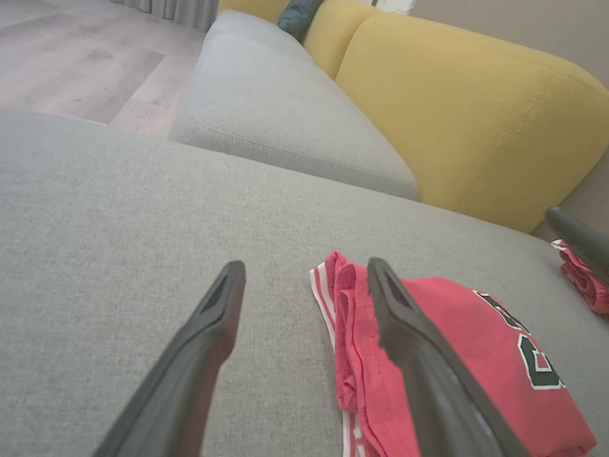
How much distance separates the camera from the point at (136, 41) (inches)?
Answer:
~82.1 in
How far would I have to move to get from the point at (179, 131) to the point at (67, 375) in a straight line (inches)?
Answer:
~20.6 in
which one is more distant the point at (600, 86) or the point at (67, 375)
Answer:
The point at (600, 86)
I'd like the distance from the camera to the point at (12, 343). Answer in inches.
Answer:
~6.2 in
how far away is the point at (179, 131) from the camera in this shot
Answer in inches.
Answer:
~23.5 in
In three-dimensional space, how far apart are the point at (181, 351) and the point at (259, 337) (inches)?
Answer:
~5.9 in
